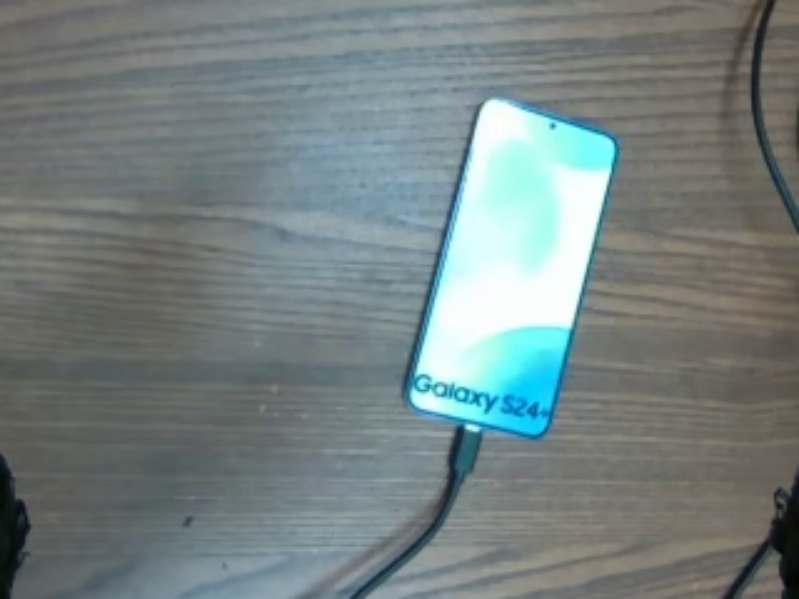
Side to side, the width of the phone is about 7.2cm.
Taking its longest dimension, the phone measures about 15.7cm.
